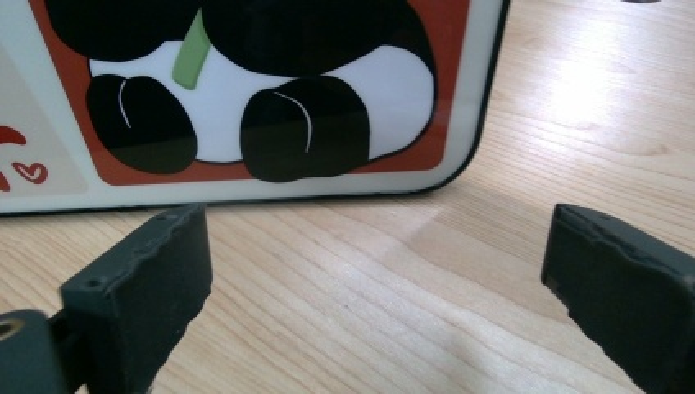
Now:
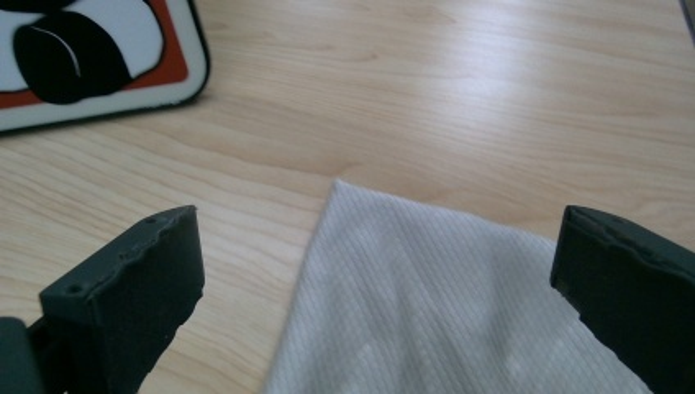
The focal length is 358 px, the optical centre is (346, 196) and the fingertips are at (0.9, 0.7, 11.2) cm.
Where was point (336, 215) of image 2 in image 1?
out of view
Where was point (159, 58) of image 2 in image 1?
[413, 140]
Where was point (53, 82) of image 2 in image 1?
[272, 157]
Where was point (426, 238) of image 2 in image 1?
out of view
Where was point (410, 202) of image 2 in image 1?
out of view
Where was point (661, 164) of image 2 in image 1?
out of view
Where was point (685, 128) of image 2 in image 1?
out of view
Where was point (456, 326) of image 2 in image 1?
out of view
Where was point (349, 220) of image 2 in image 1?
out of view
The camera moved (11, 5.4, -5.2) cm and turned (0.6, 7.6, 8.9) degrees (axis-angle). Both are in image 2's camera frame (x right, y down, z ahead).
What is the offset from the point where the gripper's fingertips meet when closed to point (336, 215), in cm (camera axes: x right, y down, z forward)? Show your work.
Match in image 1: out of view, so can't triangulate
Depth by eye ≈ 16.4 cm
Right of the camera = (x − centre x) × depth ÷ focal length = (336 − 346) × 16.4 ÷ 358 = -0.5 cm
Down from the camera = (y − centre y) × depth ÷ focal length = (215 − 196) × 16.4 ÷ 358 = 0.9 cm
Offset = (right, down, depth) − fingertips = (-0.5, 0.9, 16.4) − (0.9, 0.7, 11.2) = (-1.4, 0.2, 5.2) cm
Between the fingers? no
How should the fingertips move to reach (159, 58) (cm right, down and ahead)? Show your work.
Match in image 1: (413, 140)
Lens distortion: small
Corrected for the turn = (413, 140) rotated by (-0.6, -7.6, -8.9) degrees = (356, 139)
Parallax in x = 356 − 159 = 197 px
Pixels from centre = 356 − 346 = 10 px
Depth = (focal length × move right − pixels from centre × move ahead) ÷ parallax = (358 × 11 − 10 × (-5.2)) ÷ 197 = (3938 − (-52)) ÷ 197 = 3990 ÷ 197 = 20.3 cm
Right of the camera = (x − centre x) × depth ÷ focal length = (159 − 346) × 20.3 ÷ 358 = -10.6 cm
Down from the camera = (y − centre y) × depth ÷ focal length = (58 − 196) × 20.3 ÷ 358 = -7.8 cm
Offset = (right, down, depth) − fingertips = (-10.6, -7.8, 20.3) − (0.9, 0.7, 11.2) = (-11.5, -8.5, 9.1) cm
Between the fingers? no
